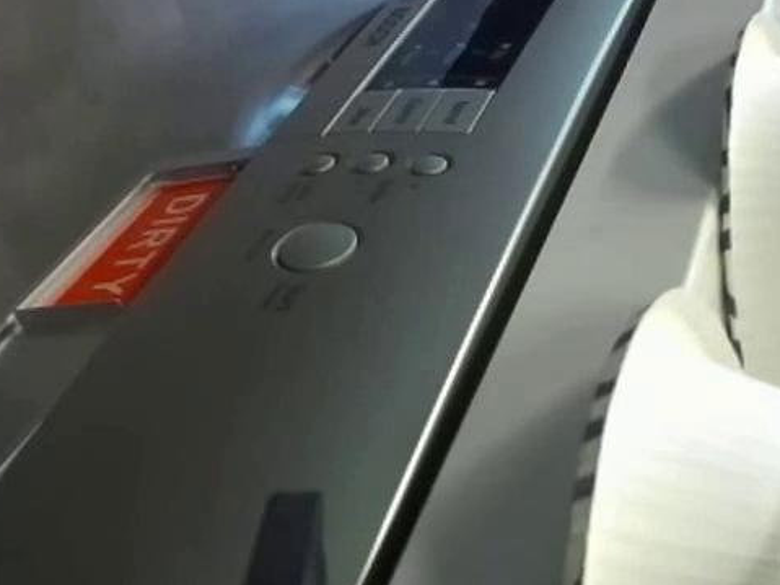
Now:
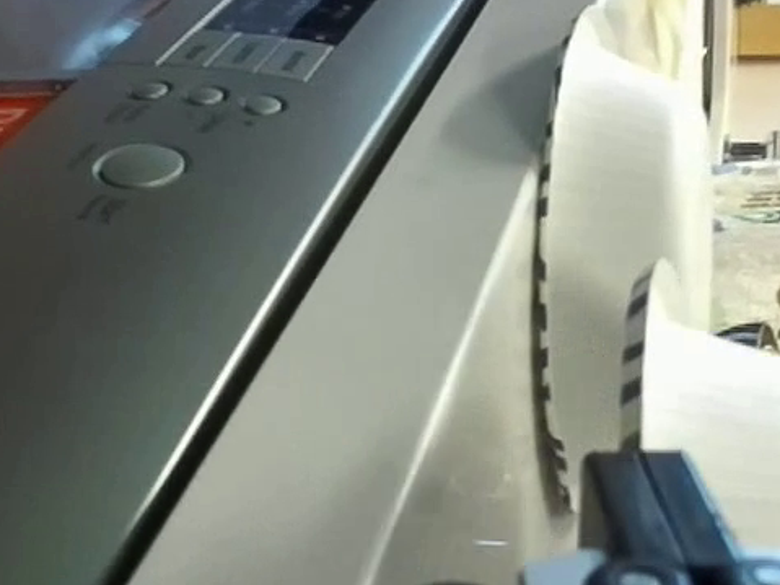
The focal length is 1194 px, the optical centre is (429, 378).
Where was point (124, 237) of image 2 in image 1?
[306, 323]
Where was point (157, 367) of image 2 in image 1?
[346, 460]
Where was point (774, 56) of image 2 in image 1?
out of view
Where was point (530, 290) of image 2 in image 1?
[721, 328]
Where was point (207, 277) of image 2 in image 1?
[388, 359]
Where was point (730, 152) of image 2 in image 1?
out of view
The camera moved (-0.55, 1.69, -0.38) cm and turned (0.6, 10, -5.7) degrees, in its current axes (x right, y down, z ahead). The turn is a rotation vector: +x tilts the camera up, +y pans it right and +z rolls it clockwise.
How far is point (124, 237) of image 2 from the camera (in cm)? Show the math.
In image 1: (306, 323)
Lens distortion: small
Without the rotation = (306, 323) rotated by (-0.6, -10, 5.7) degrees = (96, 311)
Disparity in y = 311 - 237 = 74 px
Pixels from centre = 311 - 378 = -67 px
Depth = (focal length × move down - pixels from centre × move ahead) / disparity = (1194 × 1.69 - (-67) × (-0.38)) / 74 = (2017.86 - 25.46) / 74 = 1992.4 / 74 = 26.9 cm
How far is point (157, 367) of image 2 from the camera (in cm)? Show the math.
In image 1: (346, 460)
Lens distortion: small
Without the rotation = (346, 460) rotated by (-0.6, -10, 5.7) degrees = (123, 456)
Disparity in y = 456 - 367 = 89 px
Pixels from centre = 456 - 378 = 78 px
Depth = (focal length × move down - pixels from centre × move ahead) / disparity = (1194 × 1.69 - 78 × (-0.38)) / 89 = (2017.86 - (-29.64)) / 89 = 2047.5 / 89 = 23.0 cm
